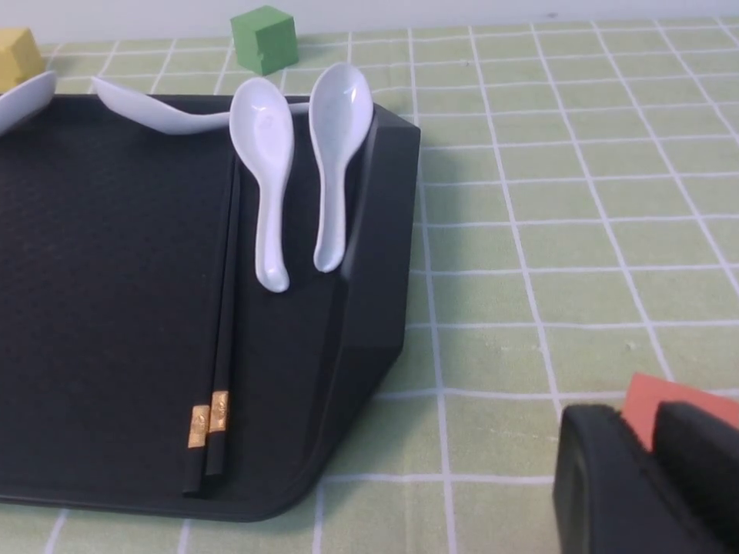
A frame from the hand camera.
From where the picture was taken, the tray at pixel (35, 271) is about 14.5 inches away.
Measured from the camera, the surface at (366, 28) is 22.9 inches away.
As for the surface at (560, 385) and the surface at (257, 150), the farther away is the surface at (257, 150).
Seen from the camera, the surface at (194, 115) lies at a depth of 17.8 inches.
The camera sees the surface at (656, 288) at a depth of 13.4 inches.
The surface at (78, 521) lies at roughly 10.3 inches from the camera.
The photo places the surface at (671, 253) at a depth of 14.1 inches.
